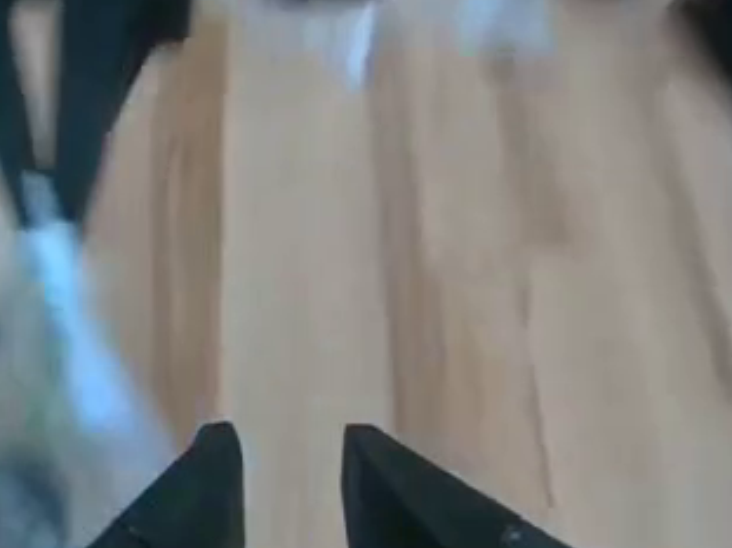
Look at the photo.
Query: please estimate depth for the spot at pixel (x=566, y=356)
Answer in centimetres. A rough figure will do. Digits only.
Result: 33
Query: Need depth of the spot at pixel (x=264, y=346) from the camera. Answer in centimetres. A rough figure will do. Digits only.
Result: 29
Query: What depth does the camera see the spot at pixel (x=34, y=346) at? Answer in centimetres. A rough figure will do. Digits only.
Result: 26
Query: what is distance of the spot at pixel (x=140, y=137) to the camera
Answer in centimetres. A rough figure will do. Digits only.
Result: 32
